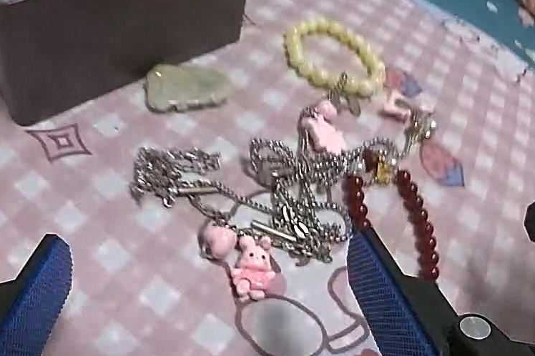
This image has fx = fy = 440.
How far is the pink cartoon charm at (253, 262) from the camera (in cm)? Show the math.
Actual size ≈ 2.3 cm
Opposite edges: (251, 298), (255, 239)
Size in pixels = sqrt((255 - 251)^2 + (298 - 239)^2) = 59 px
Distance from the camera = focal length * actual size / size in pixels = 440 * 2.3 / 59 = 17.2 cm
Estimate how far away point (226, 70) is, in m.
0.246
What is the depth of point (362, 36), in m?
0.290
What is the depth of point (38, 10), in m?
0.165
